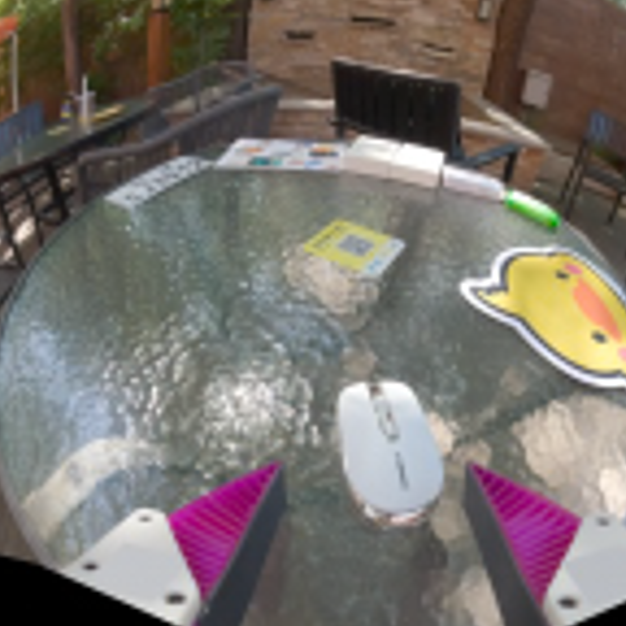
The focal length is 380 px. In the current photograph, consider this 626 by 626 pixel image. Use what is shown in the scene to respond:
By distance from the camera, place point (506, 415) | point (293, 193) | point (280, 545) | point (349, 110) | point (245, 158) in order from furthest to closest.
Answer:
point (349, 110)
point (245, 158)
point (293, 193)
point (506, 415)
point (280, 545)

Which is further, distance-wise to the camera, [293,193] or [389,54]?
[389,54]

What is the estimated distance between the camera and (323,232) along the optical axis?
0.429 meters

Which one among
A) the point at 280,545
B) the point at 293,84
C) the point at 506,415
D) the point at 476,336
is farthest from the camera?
the point at 293,84

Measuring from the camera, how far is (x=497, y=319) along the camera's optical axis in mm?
328

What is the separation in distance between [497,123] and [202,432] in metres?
3.139

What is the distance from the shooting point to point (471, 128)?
2.087 m

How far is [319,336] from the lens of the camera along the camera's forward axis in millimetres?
308

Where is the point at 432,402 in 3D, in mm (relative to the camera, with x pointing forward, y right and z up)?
(261, 85, -65)

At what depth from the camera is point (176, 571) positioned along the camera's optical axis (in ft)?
0.245

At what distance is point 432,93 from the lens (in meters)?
0.875

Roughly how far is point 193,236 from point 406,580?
392mm

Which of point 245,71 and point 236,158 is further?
point 245,71

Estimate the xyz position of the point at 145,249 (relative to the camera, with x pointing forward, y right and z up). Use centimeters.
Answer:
(40.1, -19.3, 7.2)

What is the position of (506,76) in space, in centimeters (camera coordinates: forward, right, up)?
(306.8, 192.0, 258.1)

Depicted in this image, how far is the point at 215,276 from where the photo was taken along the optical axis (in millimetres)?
366

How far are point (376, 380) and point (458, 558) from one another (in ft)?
0.463

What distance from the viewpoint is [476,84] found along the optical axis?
332.7cm

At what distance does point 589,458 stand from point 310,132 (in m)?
2.449

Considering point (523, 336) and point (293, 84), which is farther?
point (293, 84)

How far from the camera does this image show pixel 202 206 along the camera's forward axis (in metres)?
0.476

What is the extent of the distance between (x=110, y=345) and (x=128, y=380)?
46 millimetres

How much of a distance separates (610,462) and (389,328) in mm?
220
